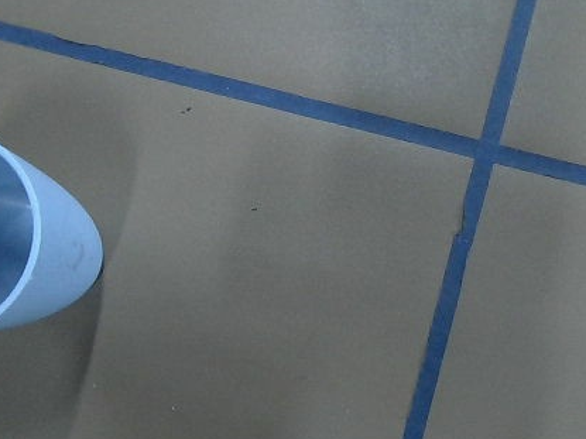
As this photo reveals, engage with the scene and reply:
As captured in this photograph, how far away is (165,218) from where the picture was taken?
34.5 cm

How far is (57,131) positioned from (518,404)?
280mm

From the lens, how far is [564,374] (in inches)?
12.77

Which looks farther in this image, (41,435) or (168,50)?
(168,50)

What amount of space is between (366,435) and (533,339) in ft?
0.321

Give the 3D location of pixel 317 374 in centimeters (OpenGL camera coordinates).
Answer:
(1.2, -8.0, -33.0)

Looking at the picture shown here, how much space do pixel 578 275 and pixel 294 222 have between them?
14.8 cm

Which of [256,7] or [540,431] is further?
[256,7]

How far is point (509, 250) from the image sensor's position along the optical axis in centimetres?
33.4

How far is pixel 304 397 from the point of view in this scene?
1.079ft

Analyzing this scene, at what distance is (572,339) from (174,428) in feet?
0.683

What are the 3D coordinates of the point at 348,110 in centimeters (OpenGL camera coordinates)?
(2.9, 5.7, -34.8)

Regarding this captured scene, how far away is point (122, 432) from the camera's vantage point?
0.331 metres

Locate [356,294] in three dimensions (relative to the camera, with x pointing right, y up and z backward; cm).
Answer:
(3.3, -3.9, -33.5)

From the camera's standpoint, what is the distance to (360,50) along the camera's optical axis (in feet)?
1.157

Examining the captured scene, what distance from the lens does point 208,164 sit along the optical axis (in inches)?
13.69

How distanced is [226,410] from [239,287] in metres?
0.063

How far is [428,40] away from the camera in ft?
1.154

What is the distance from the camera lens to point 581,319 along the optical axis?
328mm

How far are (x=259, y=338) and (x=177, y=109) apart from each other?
0.423ft
